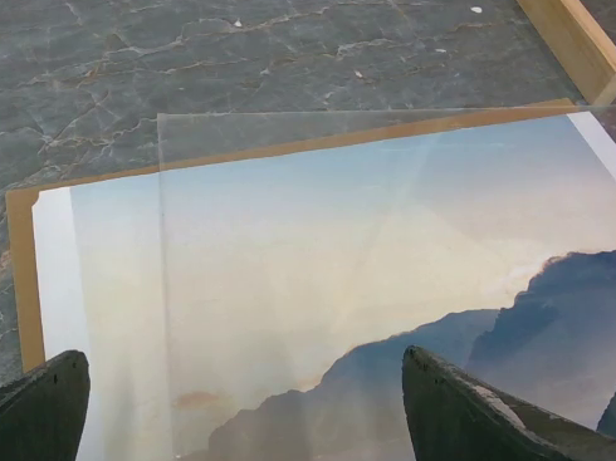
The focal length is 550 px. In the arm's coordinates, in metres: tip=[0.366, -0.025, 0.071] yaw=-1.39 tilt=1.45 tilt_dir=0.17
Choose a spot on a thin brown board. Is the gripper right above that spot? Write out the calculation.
Thin brown board: at (596, 65)
Spot straight below the gripper: (239, 430)
Offset right in the picture ≈ 0.198 m
Offset up in the picture ≈ 0.202 m
Picture right, in the arm's axes = (cos(yaw), sin(yaw)) = (cos(-1.39), sin(-1.39)) = (0.180, -0.984)
Picture up, in the arm's axes = (-sin(yaw), cos(yaw)) = (0.984, 0.180)
Move = offset right × picture right + offset up × picture up = 0.198 × (0.180, -0.984) + 0.202 × (0.984, 0.180) = (0.234, -0.158) m
Target = tip + move = (0.366, -0.025) + (0.234, -0.158) = (0.600, -0.183) m
Length of the move = √(0.234² + (-0.158)²) = 0.282 m
Lined up (within 0.02 m)? 0.282 ≥ 0.02, so no
